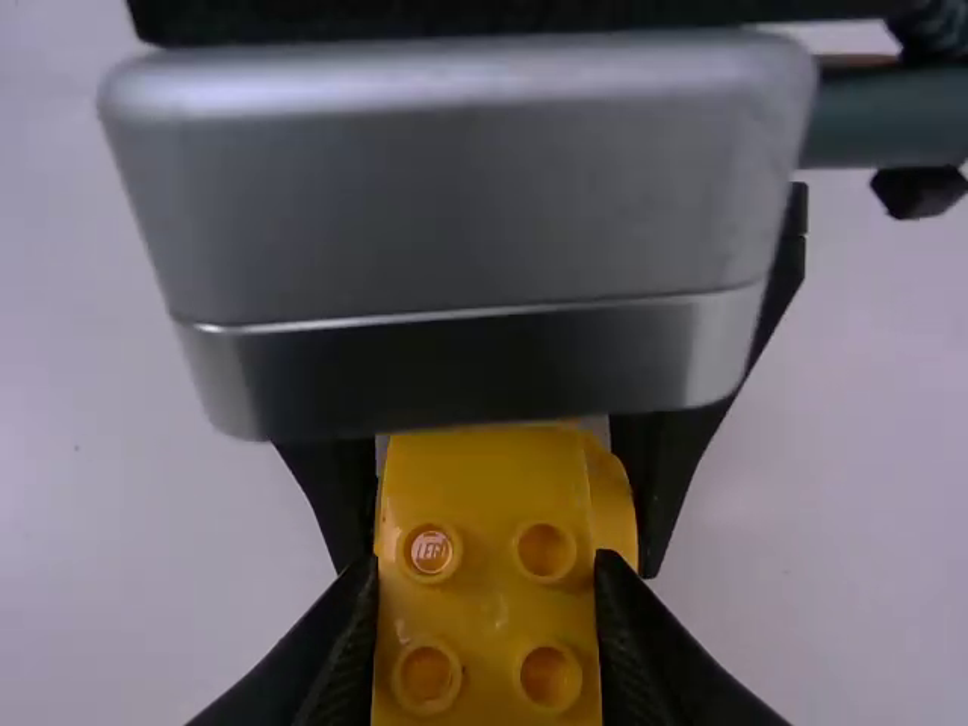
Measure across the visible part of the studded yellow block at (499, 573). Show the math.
Physical span ≈ 3.1 cm
Edges: (377, 573), (593, 573)
Span in the image = 593 - 377 = 216 px
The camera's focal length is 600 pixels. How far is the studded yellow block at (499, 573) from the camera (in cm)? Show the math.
Depth = focal length · physical span / span in the image = 600 · 3.1 / 216 = 8.6 cm
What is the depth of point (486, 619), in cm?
8.1
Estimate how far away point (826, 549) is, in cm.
15.3
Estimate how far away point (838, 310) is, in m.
0.18
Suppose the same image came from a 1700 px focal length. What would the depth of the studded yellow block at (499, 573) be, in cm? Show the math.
Depth = focal length · physical span / span in the image = 1700 · 3.1 / 216 = 24.4 cm
